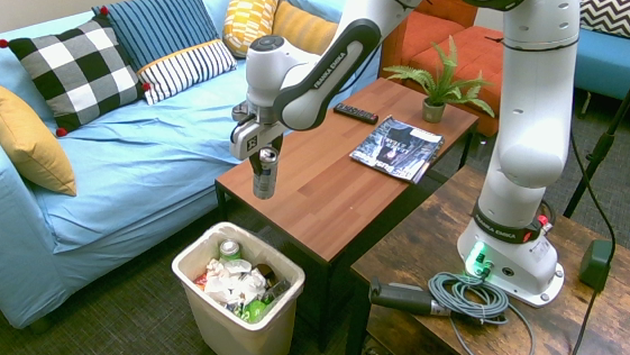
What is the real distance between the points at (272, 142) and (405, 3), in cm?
48.0
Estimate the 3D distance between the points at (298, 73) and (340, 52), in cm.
12.9
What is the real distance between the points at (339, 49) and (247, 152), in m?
0.34
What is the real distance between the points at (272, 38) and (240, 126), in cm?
19.2
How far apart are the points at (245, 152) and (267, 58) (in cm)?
22.0
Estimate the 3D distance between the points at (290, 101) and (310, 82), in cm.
5.3
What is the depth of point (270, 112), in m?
0.94
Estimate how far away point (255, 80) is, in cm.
89.8
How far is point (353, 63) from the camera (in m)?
0.77
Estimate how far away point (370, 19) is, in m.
0.75
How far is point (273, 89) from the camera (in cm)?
90.8
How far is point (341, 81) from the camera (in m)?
0.79
